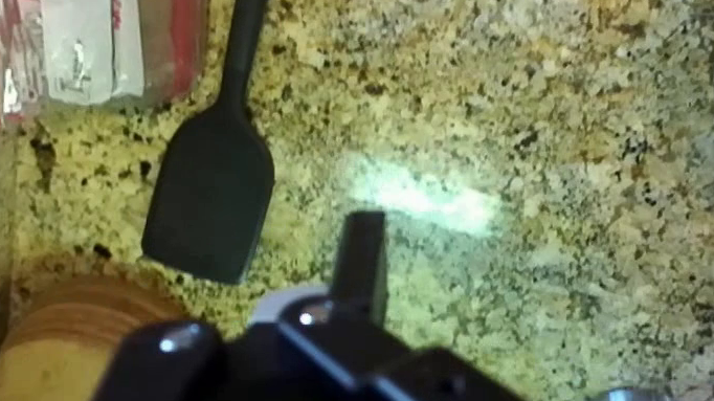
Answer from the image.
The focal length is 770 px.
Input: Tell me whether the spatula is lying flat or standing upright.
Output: The spatula is lying flat on the counter.
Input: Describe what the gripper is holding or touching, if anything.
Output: The gripper doesn't appear to be holding anything.
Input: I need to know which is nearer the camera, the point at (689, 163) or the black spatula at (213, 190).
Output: Looks like the point at (689, 163).
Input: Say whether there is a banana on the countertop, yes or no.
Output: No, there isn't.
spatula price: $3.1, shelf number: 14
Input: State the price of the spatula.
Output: $3.1
